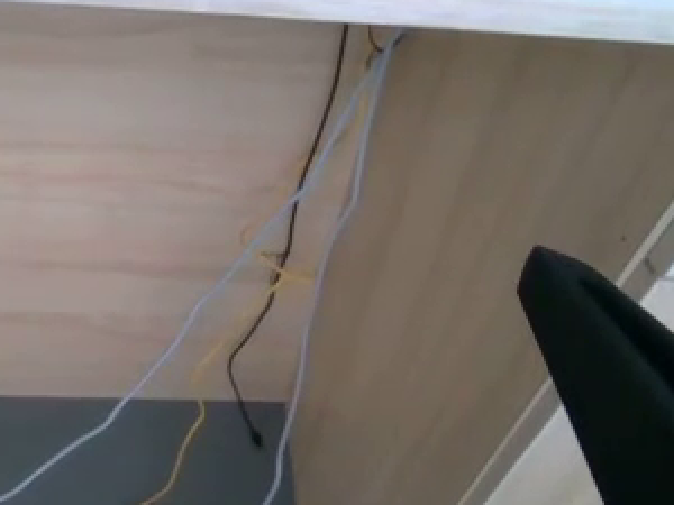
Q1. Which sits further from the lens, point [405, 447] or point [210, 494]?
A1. When point [210, 494] and point [405, 447] are compared by camera distance, the farther is point [210, 494].

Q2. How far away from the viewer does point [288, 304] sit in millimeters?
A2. The z-distance from the camera to point [288, 304] is 1058 millimeters.

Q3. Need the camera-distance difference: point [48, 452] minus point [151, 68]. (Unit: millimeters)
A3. The additional distance from the camera to point [48, 452], beyond point [151, 68], is 266 millimeters.

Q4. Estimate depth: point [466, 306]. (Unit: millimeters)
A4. As far as I can tell, point [466, 306] is 614 millimeters from the camera.

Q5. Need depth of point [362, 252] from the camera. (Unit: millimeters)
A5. From the viewpoint of this photo, point [362, 252] is 860 millimeters away.

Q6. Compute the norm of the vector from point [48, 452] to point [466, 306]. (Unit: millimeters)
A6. From point [48, 452] to point [466, 306] it is 739 millimeters.

